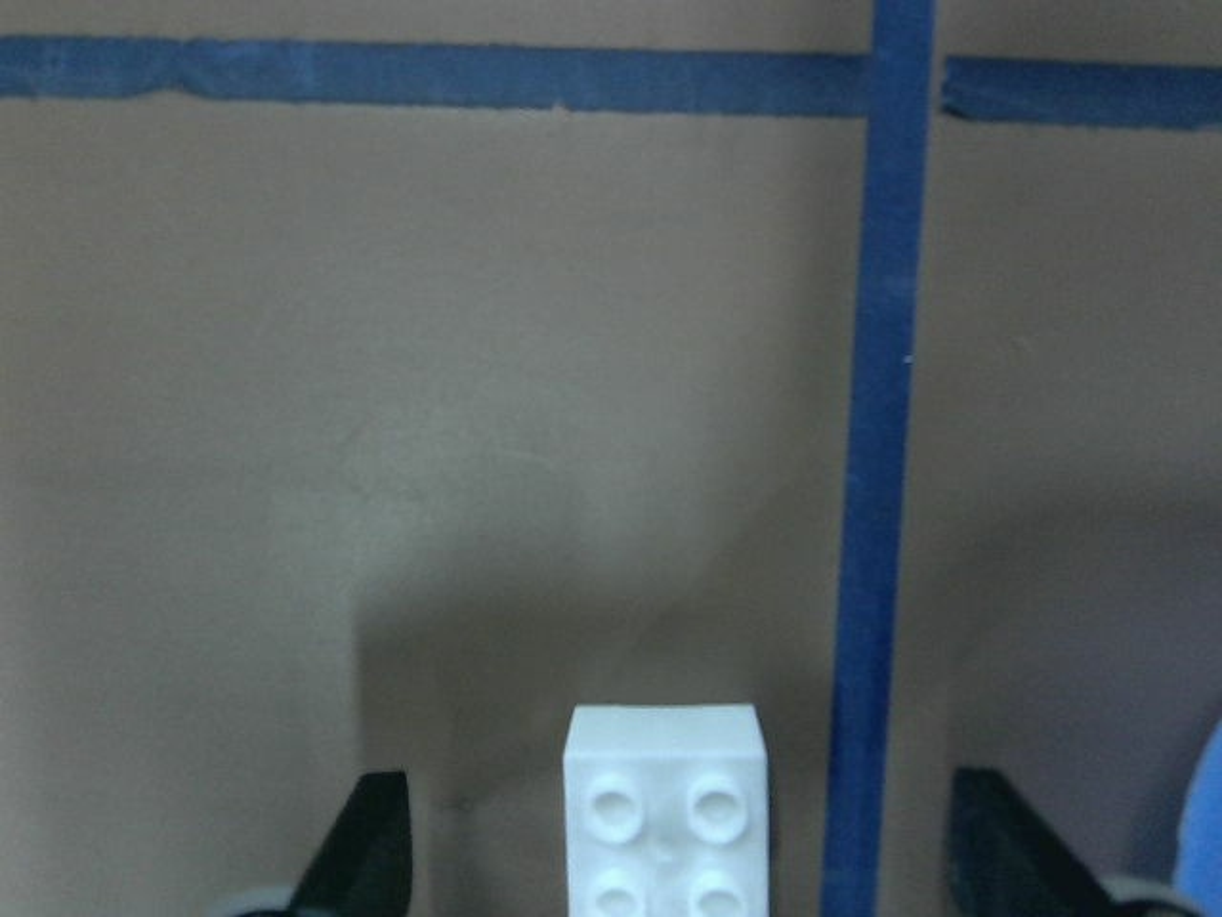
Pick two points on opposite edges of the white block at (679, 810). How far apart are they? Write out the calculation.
Real size: about 3.2 cm
Edge pixels: (566, 810), (766, 810)
Apparent size = 766 - 566 = 200 px
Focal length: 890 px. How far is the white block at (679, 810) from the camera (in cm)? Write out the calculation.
Depth = focal length * real size / apparent size = 890 * 3.2 / 200 = 14.2 cm
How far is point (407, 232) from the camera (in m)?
0.156
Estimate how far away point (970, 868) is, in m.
0.137
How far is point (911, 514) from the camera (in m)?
0.159
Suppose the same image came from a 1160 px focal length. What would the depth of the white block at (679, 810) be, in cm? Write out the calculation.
Depth = focal length * real size / apparent size = 1160 * 3.2 / 200 = 18.6 cm
